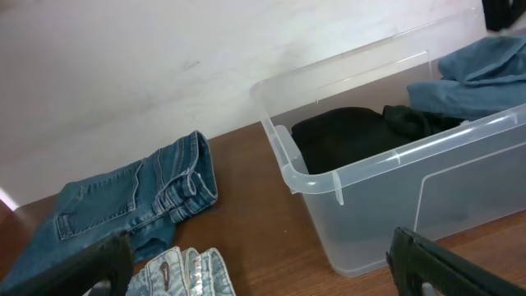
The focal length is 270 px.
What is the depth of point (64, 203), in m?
0.48
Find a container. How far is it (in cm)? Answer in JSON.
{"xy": [442, 184], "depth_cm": 20.8}
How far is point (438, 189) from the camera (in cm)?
21.1
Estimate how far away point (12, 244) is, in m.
0.50
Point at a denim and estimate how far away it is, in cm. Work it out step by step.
Pixel: (136, 200)
Opposite edges: (18, 258), (214, 177)
Apparent size = sqrt((214 - 18)^2 + (258 - 177)^2) = 212 px
True size ≈ 30.9 cm
Distance = focal length * true size / apparent size = 270 * 30.9 / 212 = 39.4 cm
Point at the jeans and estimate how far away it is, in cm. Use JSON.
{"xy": [186, 274], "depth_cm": 25.9}
